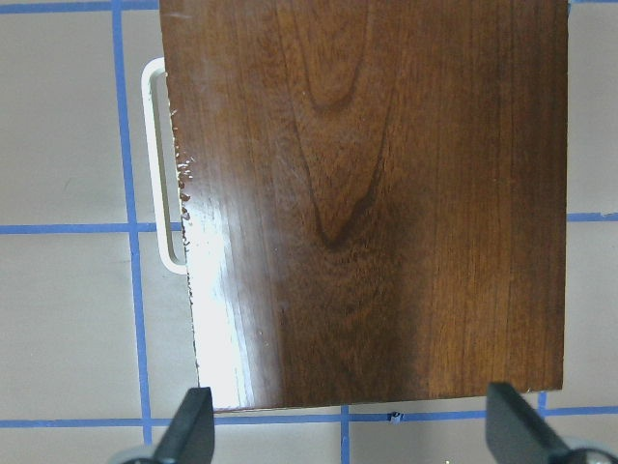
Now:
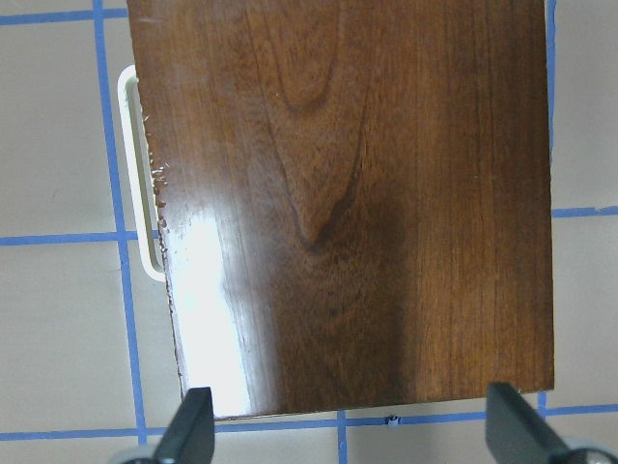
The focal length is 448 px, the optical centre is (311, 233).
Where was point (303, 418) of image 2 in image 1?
[307, 412]
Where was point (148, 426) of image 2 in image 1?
[153, 417]
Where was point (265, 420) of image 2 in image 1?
[271, 412]
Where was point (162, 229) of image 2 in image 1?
[185, 222]
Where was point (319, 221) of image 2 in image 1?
[340, 219]
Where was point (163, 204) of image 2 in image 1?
[188, 197]
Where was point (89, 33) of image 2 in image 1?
[106, 24]
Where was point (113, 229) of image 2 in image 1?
[124, 220]
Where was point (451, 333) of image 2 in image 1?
[465, 332]
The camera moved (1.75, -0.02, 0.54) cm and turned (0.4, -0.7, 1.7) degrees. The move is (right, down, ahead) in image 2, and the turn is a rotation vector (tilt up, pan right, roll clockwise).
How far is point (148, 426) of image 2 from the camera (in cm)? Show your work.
Same point in image 1: (153, 417)
Lens distortion: small
Without the rotation = (153, 417) rotated by (-0.4, 0.7, -1.7) degrees = (164, 424)
Shift in x = 164 − 148 = 16 px
Pixels from centre = 164 − 311 = -147 px
Depth = (focal length × move right − pixels from centre × move ahead) ÷ shift = (448 × 1.75 − (-147) × 0.54) ÷ 16 = (784 − (-79.38)) ÷ 16 = 863.38 ÷ 16 = 54.0 cm
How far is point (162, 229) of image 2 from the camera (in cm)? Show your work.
Same point in image 1: (185, 222)
Lens distortion: small
Without the rotation = (185, 222) rotated by (-0.4, 0.7, -1.7) degrees = (191, 229)
Shift in x = 191 − 162 = 29 px
Pixels from centre = 191 − 311 = -120 px
Depth = (focal length × move right − pixels from centre × move ahead) ÷ shift = (448 × 1.75 − (-120) × 0.54) ÷ 29 = (784 − (-64.8)) ÷ 29 = 848.8 ÷ 29 = 29.3 cm
